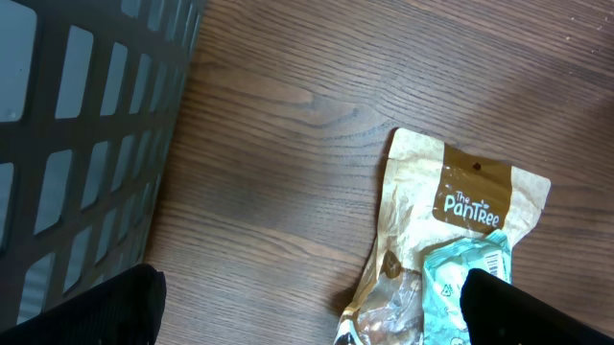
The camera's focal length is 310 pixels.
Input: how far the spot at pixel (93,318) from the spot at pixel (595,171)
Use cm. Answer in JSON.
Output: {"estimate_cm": 37.3}
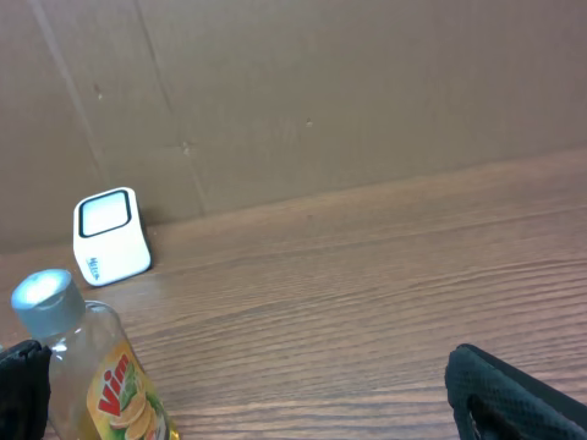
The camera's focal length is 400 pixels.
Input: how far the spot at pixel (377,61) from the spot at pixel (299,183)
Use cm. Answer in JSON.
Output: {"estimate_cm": 20.6}
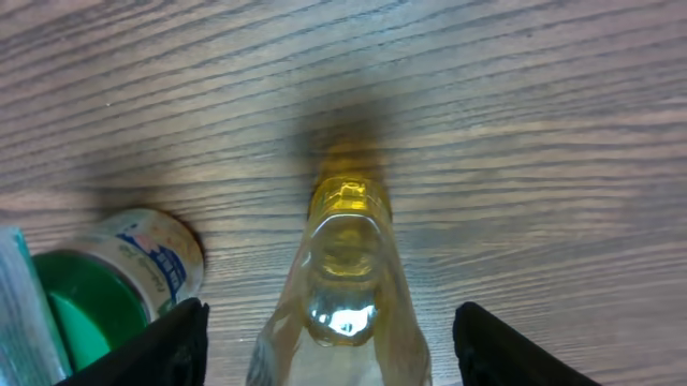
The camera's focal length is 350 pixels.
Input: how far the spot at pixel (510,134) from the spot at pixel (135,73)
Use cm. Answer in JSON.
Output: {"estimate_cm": 20.0}
